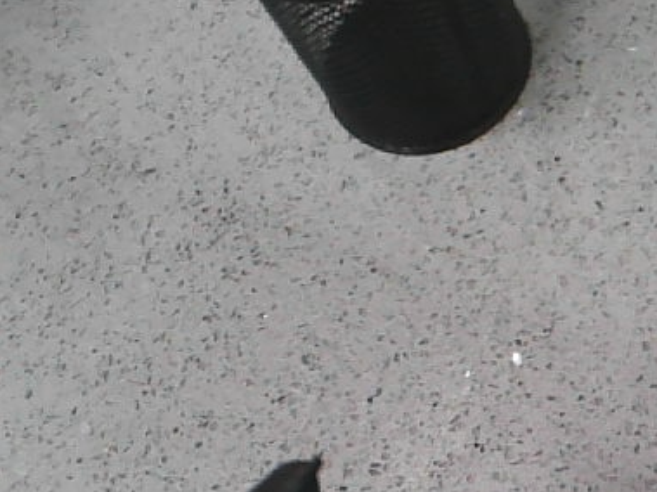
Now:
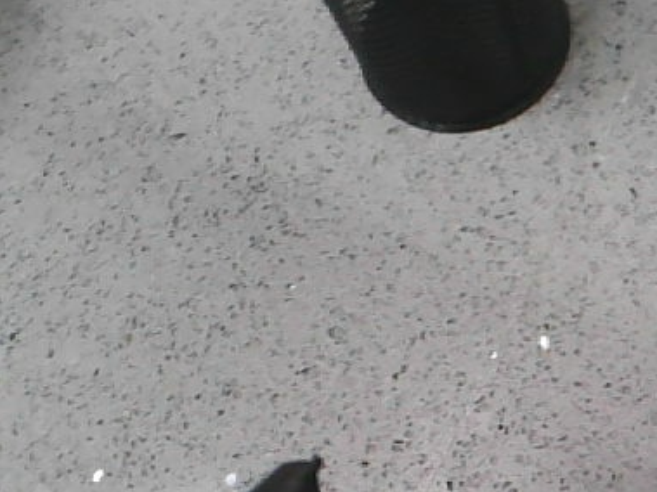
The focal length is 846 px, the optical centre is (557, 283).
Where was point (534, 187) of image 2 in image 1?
[501, 205]
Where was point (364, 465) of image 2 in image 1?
[343, 490]
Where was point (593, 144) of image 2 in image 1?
[558, 159]
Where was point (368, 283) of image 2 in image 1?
[340, 308]
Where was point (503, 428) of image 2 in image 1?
[479, 446]
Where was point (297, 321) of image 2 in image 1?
[271, 350]
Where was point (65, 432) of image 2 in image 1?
[45, 472]
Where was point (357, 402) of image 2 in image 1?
[334, 428]
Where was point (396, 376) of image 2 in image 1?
[371, 400]
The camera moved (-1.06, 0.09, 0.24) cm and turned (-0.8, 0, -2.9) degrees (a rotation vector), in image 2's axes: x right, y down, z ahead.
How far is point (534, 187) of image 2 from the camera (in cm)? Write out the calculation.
In image 1: (501, 205)
Lens distortion: small
Without the rotation = (501, 205) rotated by (0.8, 0, 2.9) degrees = (505, 190)
Shift in x = 505 − 534 = -29 px
Pixels from centre = 505 − 557 = -52 px
Depth = (focal length × move right − pixels from centre × move ahead) / shift = (846 × (-1.06) − (-52) × 0.24) / (-29) = (-896.76 − (-12.48)) / (-29) = -884.28 / (-29) = 30.5 cm
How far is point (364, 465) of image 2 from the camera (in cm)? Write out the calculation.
In image 1: (343, 490)
Lens distortion: small
Without the rotation = (343, 490) rotated by (0.8, 0, 2.9) degrees = (334, 466)
Shift in x = 334 − 364 = -30 px
Pixels from centre = 334 − 557 = -223 px
Depth = (focal length × move right − pixels from centre × move ahead) / shift = (846 × (-1.06) − (-223) × 0.24) / (-30) = (-896.76 − (-53.52)) / (-30) = -843.24 / (-30) = 28.1 cm
